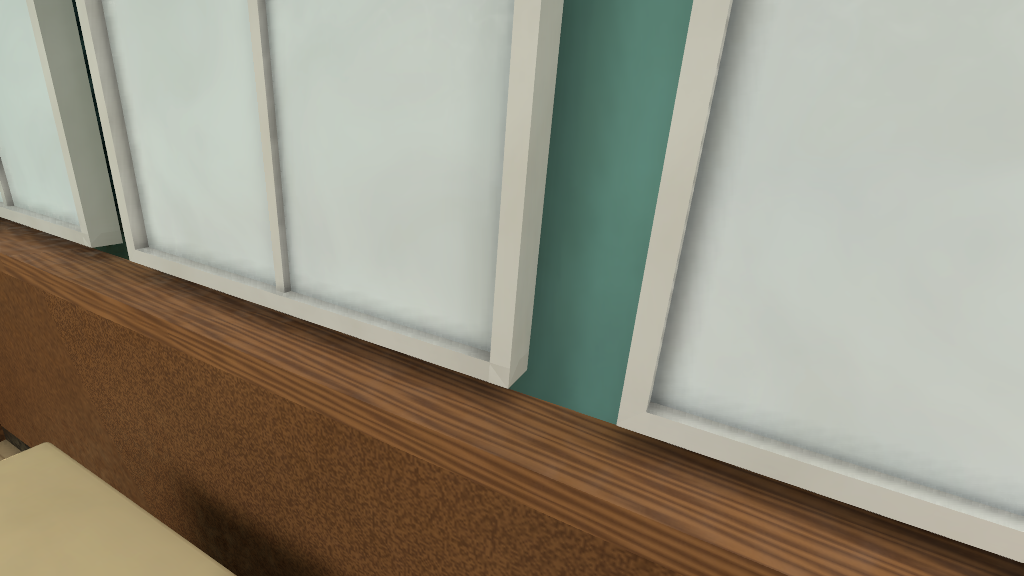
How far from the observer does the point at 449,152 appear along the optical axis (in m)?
0.672

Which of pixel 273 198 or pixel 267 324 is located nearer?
pixel 273 198

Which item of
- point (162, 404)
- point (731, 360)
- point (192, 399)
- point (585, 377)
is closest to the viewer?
point (731, 360)

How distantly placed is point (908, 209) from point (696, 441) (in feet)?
1.135

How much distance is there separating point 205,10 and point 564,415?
952 millimetres

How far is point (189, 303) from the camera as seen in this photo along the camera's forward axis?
1005mm

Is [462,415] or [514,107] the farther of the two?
[462,415]

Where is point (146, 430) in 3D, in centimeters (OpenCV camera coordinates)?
(-115.7, 45.1, 143.8)

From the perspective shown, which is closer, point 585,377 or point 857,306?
point 857,306

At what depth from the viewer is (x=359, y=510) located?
1.034 metres

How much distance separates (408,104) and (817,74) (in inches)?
20.41

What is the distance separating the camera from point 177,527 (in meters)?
1.533

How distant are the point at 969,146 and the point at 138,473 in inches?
86.38

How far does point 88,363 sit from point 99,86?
3.288 ft

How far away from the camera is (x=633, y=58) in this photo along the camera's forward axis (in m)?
0.620

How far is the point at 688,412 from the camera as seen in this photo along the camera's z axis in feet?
2.013

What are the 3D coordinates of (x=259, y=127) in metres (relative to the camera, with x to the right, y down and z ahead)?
(-0.465, -0.296, 0.837)

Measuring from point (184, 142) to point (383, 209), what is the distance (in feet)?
1.756

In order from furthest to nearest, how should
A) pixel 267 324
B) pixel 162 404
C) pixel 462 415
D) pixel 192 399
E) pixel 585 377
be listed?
1. pixel 162 404
2. pixel 192 399
3. pixel 267 324
4. pixel 585 377
5. pixel 462 415

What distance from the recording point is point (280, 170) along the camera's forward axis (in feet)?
2.762

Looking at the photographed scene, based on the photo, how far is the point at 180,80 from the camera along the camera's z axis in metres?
0.901

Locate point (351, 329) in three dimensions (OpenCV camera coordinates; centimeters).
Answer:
(-29.2, 7.5, 82.6)

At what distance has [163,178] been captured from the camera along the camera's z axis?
101.5 centimetres
